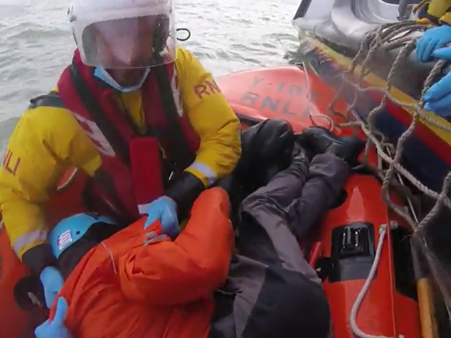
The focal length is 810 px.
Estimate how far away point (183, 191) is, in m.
2.011
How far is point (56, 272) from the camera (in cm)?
186.7
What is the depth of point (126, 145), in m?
1.999
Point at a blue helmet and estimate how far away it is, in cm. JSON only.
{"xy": [74, 230], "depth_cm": 194.0}
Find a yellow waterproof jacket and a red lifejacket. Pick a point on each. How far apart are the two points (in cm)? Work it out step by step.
Yellow waterproof jacket: at (75, 149), depth ≈ 196.2 cm
Red lifejacket: at (127, 137), depth ≈ 200.0 cm
Gap across the image ≈ 12.2 cm
Depth gap = 200.0 - 196.2 = 3.8 cm
Total distance = √(gap across the image² + depth gap²) = √(12.2² + 3.8²) = 12.8 cm
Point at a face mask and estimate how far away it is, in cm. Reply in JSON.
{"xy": [114, 83], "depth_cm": 194.9}
